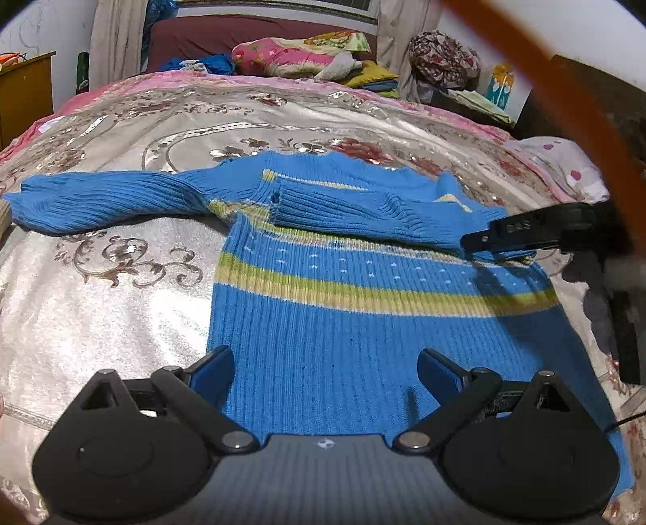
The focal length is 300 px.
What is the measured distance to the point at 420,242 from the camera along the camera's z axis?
0.839 ft

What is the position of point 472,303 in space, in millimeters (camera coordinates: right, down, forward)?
(118, 19, 223)

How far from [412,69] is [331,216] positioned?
2.03 metres

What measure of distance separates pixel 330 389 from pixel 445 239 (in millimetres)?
185

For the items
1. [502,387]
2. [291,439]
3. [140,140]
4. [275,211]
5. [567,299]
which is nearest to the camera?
[291,439]

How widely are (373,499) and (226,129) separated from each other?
47.9 centimetres

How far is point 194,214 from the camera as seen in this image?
0.751ft

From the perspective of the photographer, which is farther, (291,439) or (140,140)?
(140,140)

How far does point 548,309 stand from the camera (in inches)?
9.54

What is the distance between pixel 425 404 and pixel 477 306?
10.5 cm

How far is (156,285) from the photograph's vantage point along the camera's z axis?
170 mm

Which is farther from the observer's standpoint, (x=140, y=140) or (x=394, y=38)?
(x=394, y=38)

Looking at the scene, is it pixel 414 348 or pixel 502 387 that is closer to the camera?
pixel 502 387

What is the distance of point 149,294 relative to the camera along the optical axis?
6.49 inches

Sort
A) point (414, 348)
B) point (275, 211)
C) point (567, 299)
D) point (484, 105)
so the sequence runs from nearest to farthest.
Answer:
point (414, 348), point (275, 211), point (567, 299), point (484, 105)

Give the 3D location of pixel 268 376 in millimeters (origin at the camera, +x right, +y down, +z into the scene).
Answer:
(-30, 50, 149)

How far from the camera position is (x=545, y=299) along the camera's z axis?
9.86 inches

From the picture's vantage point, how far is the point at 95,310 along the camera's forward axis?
0.15 metres

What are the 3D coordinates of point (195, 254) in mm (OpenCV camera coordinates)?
(-92, -18, 198)

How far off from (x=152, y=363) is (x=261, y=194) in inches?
7.05

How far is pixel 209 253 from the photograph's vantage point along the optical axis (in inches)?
8.01

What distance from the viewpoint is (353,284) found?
0.687 feet

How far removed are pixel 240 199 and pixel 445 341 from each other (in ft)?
0.65
